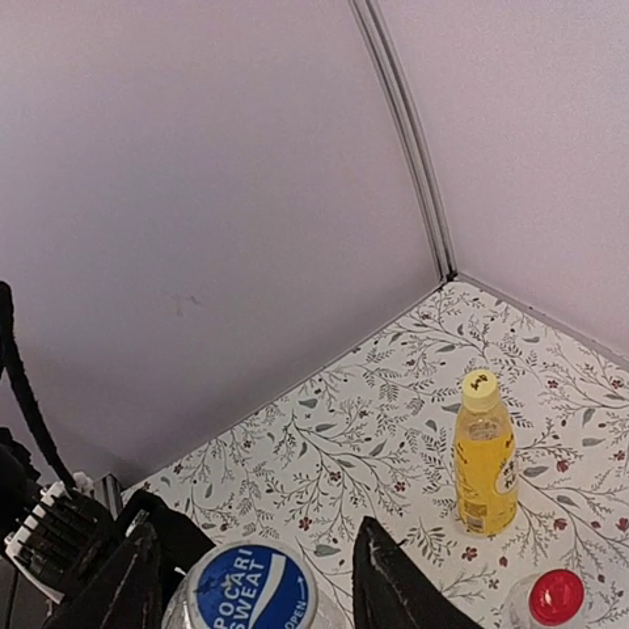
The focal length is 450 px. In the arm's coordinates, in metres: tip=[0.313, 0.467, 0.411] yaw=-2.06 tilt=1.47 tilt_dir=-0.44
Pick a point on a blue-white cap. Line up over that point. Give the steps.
Blue-white cap: at (245, 586)
Spot straight below the gripper: (255, 541)
Offset right in the image ≈ -0.003 m
Offset up in the image ≈ -0.011 m
Image right, in the arm's axes = (cos(yaw), sin(yaw)) = (cos(-2.06), sin(-2.06)) = (-0.470, -0.883)
Image up, in the arm's axes = (-sin(yaw), cos(yaw)) = (0.883, -0.470)
Move = offset right × image right + offset up × image up = -0.003 × (-0.470, -0.883) + (-0.011) × (0.883, -0.470) = (-0.008, 0.008) m
Goal = tip + move = (0.313, 0.467) + (-0.008, 0.008) = (0.305, 0.475) m
Length of the move = √((-0.008)² + 0.008²) = 0.011 m
Lined up to begin with (within 0.02 m)? 0.011 < 0.02, so yes
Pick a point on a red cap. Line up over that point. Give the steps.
Red cap: at (557, 595)
Spot straight below the gripper: (255, 541)
Offset right in the image ≈ 0.096 m
Offset up in the image ≈ 0.008 m, ignoring height (the point only appears below the landing spot because of the viewpoint)
Image right, in the arm's axes = (cos(yaw), sin(yaw)) = (cos(-2.06), sin(-2.06)) = (-0.470, -0.883)
Image up, in the arm's axes = (-sin(yaw), cos(yaw)) = (0.883, -0.470)
Move = offset right × image right + offset up × image up = 0.096 × (-0.470, -0.883) + 0.008 × (0.883, -0.470) = (-0.038, -0.089) m
Goal = tip + move = (0.313, 0.467) + (-0.038, -0.089) = (0.275, 0.378) m
Length of the move = √((-0.038)² + (-0.089)²) = 0.097 m
Lined up to begin with (within 0.02 m)? 0.097 ≥ 0.02, so no
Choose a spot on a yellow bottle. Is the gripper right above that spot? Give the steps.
Yellow bottle: at (485, 439)
Spot straight below the gripper: (255, 541)
Offset right in the image ≈ 0.105 m
Offset up in the image ≈ 0.163 m
Image right, in the arm's axes = (cos(yaw), sin(yaw)) = (cos(-2.06), sin(-2.06)) = (-0.470, -0.883)
Image up, in the arm's axes = (-sin(yaw), cos(yaw)) = (0.883, -0.470)
Move = offset right × image right + offset up × image up = 0.105 × (-0.470, -0.883) + 0.163 × (0.883, -0.470) = (0.095, -0.169) m
Goal = tip + move = (0.313, 0.467) + (0.095, -0.169) = (0.408, 0.298) m
Length of the move = √(0.095² + (-0.169)²) = 0.194 m
Lined up (within 0.02 m)? 0.194 ≥ 0.02, so no
